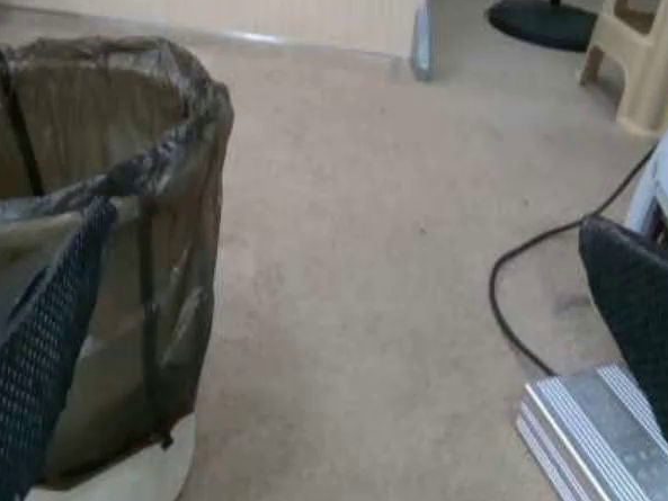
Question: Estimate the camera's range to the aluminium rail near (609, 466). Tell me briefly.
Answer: Around 19.8 inches.

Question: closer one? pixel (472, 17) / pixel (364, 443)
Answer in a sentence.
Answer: The closer one is pixel (364, 443).

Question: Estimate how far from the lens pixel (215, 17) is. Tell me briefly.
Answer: Estimated at 58.0 inches.

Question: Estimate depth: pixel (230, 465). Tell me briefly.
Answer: Estimated at 19.9 inches.

